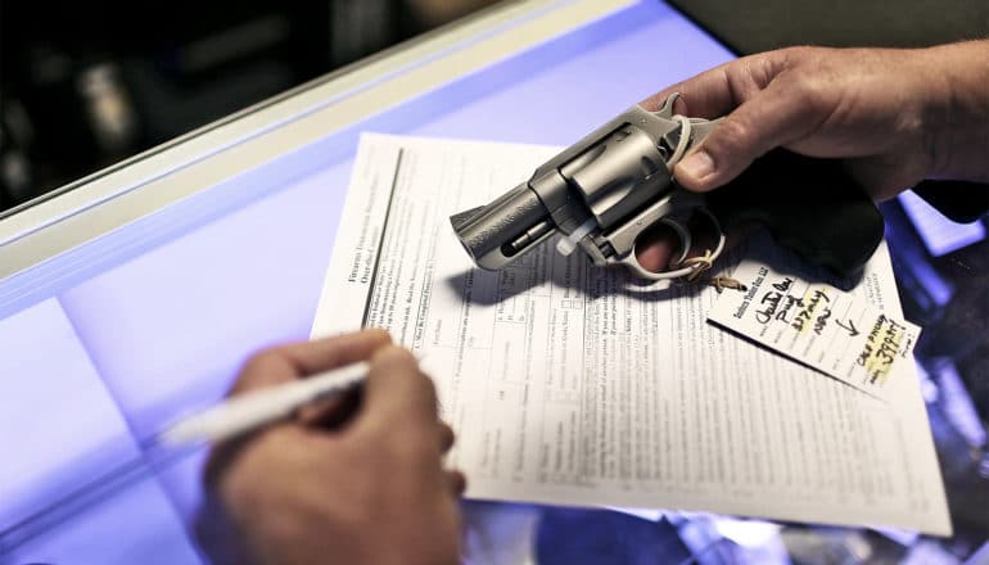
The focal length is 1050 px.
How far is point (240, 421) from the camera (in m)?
0.311
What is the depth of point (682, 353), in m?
0.426
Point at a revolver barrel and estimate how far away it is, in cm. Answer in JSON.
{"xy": [504, 227], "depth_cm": 42.1}
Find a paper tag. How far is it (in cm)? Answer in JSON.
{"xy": [816, 325], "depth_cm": 43.3}
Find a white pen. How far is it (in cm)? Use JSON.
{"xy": [261, 407], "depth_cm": 31.5}
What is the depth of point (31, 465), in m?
0.401
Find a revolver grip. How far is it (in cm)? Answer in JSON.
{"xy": [804, 209], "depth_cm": 42.9}
